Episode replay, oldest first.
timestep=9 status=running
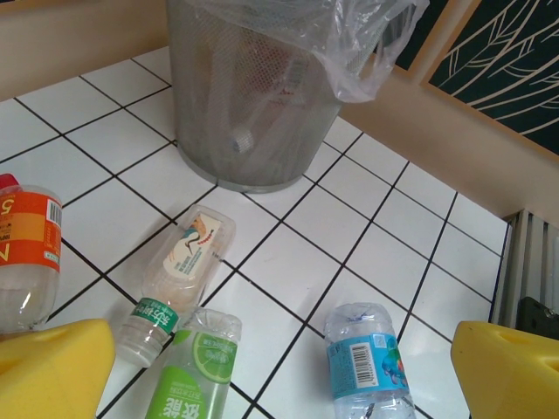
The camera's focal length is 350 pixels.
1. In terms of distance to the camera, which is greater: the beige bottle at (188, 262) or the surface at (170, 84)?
The surface at (170, 84)
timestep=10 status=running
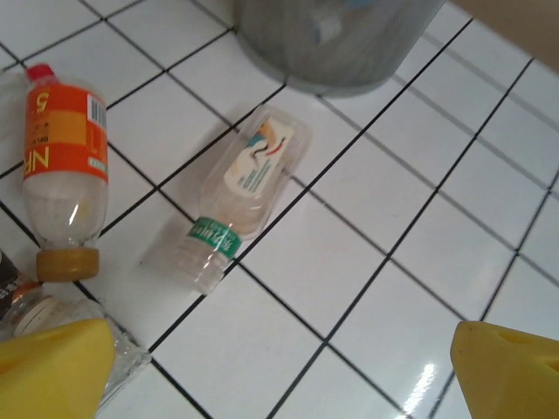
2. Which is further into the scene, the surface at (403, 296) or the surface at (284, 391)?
The surface at (403, 296)
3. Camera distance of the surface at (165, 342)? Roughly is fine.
Around 27 centimeters
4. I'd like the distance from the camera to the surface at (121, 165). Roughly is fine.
Around 32 centimeters
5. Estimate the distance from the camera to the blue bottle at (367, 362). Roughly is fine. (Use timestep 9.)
Around 31 centimeters
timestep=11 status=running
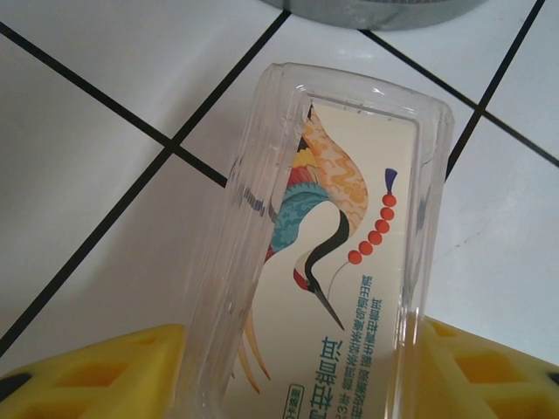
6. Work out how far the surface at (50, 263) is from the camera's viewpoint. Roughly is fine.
Around 12 centimeters
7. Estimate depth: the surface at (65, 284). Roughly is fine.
Around 12 centimeters
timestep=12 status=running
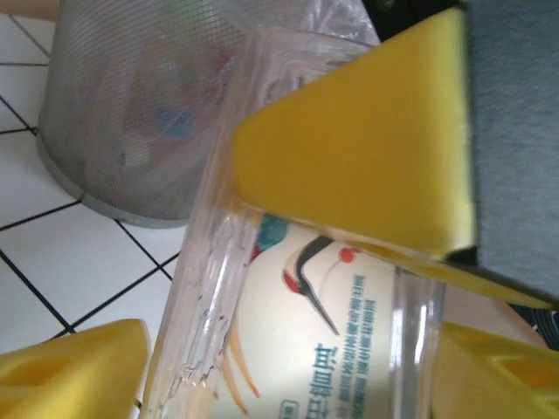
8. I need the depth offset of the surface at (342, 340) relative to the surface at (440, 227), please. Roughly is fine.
Around 3 centimeters
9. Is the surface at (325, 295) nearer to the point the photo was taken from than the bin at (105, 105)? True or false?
True
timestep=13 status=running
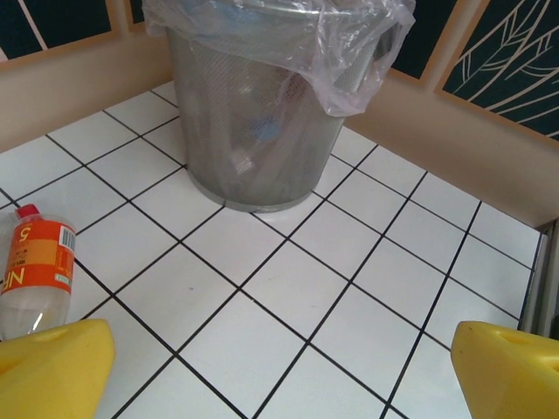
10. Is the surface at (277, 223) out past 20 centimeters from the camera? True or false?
True
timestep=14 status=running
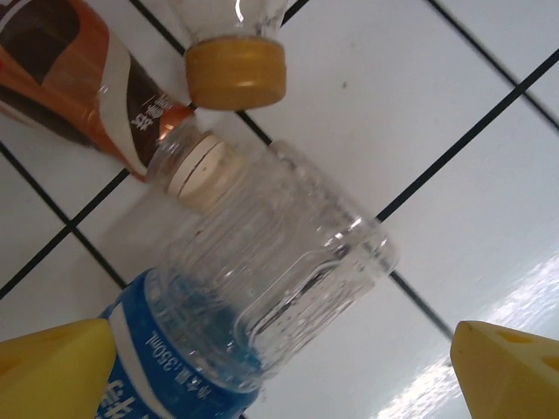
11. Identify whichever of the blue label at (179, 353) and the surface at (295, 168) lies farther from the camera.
The surface at (295, 168)
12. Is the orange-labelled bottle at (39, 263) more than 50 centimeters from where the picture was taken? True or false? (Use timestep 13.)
False
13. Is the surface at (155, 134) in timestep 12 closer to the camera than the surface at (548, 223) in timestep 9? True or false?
True
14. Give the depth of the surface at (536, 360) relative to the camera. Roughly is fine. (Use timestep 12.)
Around 7 centimeters
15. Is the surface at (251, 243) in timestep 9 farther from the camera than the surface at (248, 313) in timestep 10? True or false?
True
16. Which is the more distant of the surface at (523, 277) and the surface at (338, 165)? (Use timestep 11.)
The surface at (523, 277)
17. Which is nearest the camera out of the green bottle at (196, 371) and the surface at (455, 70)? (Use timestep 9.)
The green bottle at (196, 371)
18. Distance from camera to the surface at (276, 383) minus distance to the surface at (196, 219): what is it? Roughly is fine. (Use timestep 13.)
Around -12 centimeters
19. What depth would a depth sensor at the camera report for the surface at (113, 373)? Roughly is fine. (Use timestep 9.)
Around 31 centimeters
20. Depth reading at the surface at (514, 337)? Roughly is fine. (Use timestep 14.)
Around 8 centimeters
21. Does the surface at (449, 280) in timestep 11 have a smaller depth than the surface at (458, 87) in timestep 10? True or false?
True
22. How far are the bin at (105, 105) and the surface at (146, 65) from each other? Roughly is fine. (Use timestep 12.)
Around 5 centimeters
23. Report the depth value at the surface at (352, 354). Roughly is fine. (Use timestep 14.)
Around 16 centimeters
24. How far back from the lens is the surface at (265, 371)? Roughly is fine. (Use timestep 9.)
Around 34 centimeters
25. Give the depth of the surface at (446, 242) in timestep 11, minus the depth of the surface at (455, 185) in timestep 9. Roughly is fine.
-54 centimeters
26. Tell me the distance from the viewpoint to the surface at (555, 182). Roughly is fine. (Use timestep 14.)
Around 15 centimeters
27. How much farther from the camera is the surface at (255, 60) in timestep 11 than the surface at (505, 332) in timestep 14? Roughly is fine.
7 centimeters
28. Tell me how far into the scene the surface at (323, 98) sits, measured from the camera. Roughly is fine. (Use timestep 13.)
Around 31 centimeters
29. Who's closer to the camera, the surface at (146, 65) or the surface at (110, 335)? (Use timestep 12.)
The surface at (110, 335)
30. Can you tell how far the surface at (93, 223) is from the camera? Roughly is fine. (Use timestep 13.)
Around 44 centimeters
